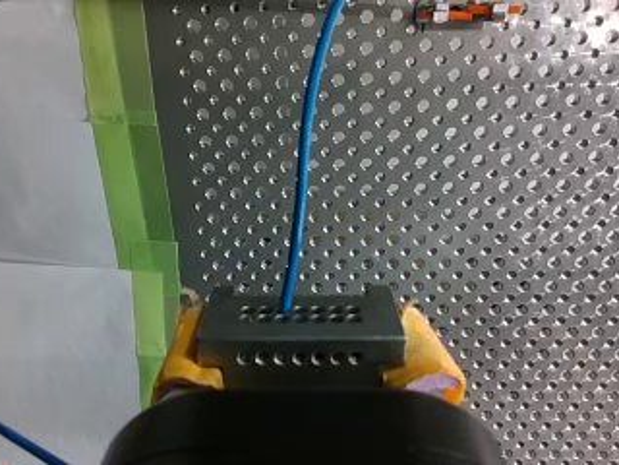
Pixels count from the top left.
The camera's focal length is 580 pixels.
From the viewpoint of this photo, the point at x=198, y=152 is 17.3 inches away.
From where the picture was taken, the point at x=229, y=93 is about 16.7 inches away.
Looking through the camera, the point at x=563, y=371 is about 19.0 inches away.
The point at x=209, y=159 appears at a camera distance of 17.4 inches.
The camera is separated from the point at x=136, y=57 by 16.5 inches.
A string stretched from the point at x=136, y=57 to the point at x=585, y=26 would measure 12.1 inches.
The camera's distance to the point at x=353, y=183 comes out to 17.3 inches.
